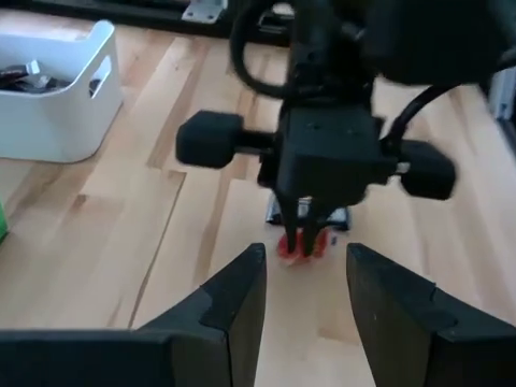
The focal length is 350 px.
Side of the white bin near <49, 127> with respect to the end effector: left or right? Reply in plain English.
Relative to my fingers, the white bin near <49, 127> is on my left.
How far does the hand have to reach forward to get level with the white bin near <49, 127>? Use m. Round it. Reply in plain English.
The fingertips would draw even with the white bin near <49, 127> after a forward move of 0.20 metres.
